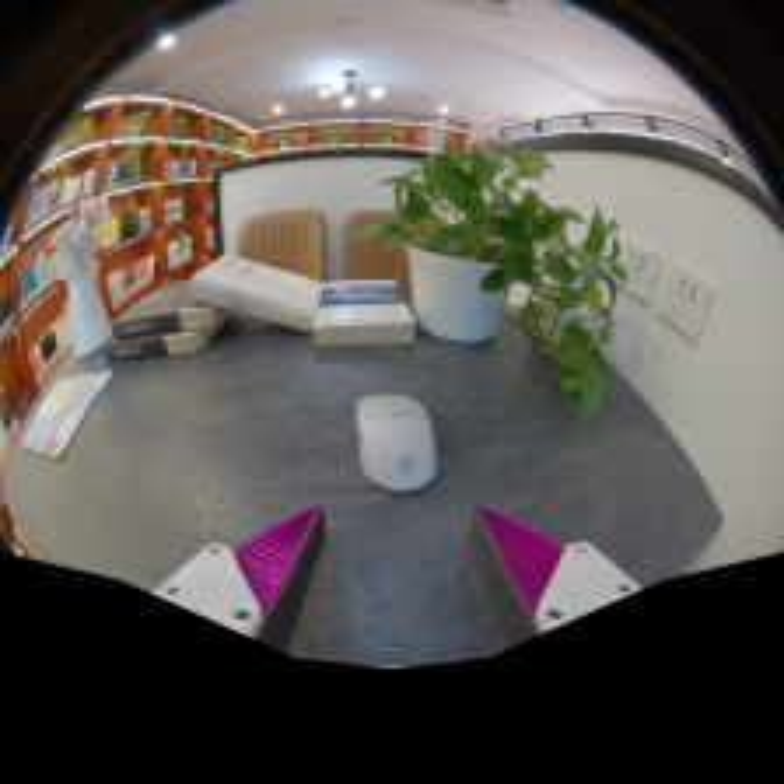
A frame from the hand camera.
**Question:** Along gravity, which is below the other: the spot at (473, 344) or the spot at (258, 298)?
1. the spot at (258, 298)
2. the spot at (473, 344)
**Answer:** 2

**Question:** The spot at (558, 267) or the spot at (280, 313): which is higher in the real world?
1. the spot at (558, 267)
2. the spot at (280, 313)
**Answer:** 1

